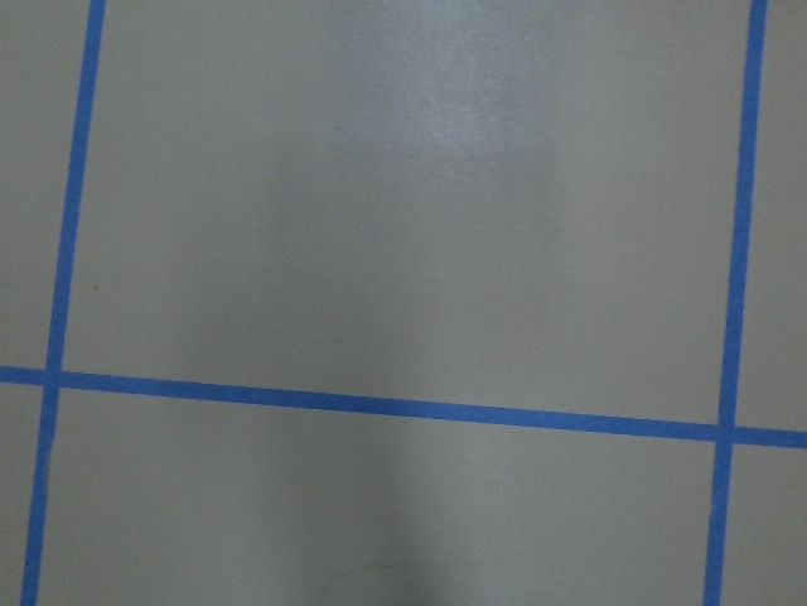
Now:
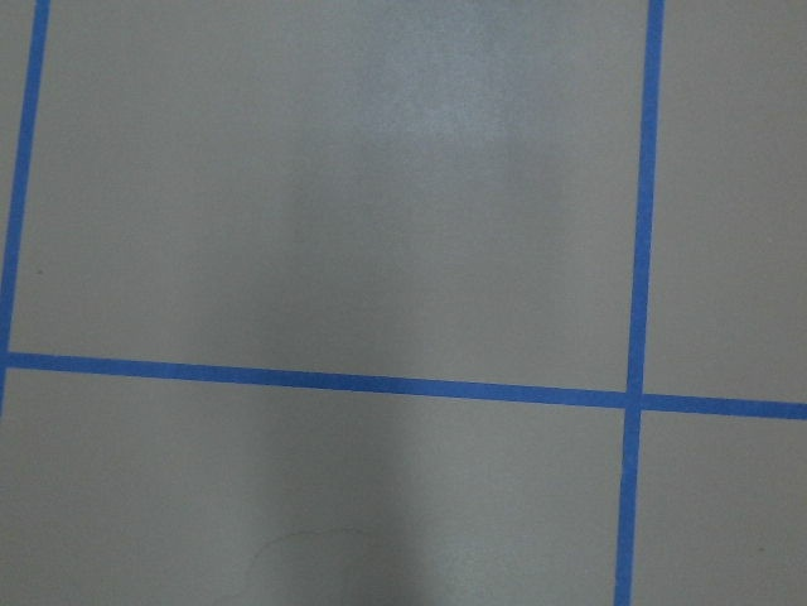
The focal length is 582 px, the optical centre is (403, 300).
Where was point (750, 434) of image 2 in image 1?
out of view
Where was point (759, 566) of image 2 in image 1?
out of view
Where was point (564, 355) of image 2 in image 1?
[653, 385]
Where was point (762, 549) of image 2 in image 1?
out of view
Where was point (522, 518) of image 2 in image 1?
[606, 554]
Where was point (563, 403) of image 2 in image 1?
[651, 435]
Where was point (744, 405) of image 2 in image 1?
out of view
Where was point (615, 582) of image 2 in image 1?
out of view
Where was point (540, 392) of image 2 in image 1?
[627, 423]
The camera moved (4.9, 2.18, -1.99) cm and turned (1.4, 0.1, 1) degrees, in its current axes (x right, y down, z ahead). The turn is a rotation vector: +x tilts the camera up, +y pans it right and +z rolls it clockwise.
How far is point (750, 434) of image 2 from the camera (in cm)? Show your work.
Same point in image 1: out of view, so can't triangulate
Depth by eye ≈ 36.5 cm
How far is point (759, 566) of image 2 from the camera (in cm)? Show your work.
Same point in image 1: out of view, so can't triangulate
Depth by eye ≈ 36.1 cm
